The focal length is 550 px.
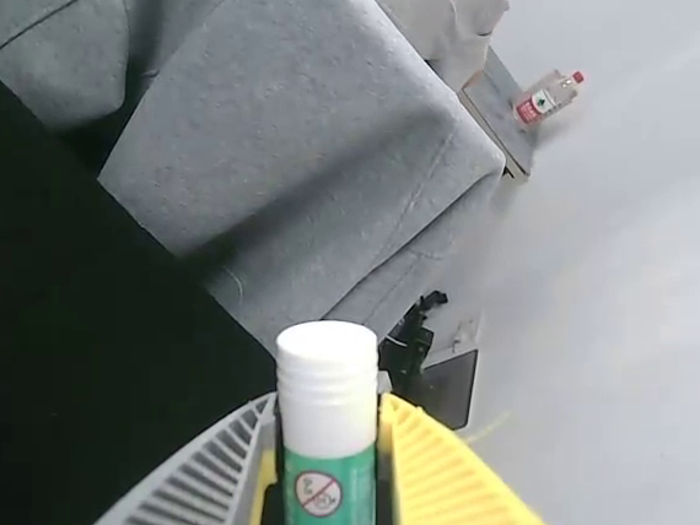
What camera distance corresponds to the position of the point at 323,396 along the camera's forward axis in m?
0.111

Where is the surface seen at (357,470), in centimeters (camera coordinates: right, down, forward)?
(0.2, 4.4, 11.6)

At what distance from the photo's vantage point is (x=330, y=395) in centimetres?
11.1

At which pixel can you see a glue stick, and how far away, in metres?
(324, 427), 0.113 metres

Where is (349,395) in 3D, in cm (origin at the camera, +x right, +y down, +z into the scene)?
(0.0, 2.7, 11.3)

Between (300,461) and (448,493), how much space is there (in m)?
0.035

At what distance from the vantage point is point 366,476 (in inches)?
4.66

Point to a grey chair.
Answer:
(262, 133)

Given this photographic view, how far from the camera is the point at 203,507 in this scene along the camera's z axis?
87mm

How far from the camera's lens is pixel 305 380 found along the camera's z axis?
11.1 centimetres

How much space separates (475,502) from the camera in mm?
91

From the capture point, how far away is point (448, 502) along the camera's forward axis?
0.092 m

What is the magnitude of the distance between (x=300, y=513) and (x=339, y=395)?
2.9cm

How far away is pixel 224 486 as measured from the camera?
0.305ft
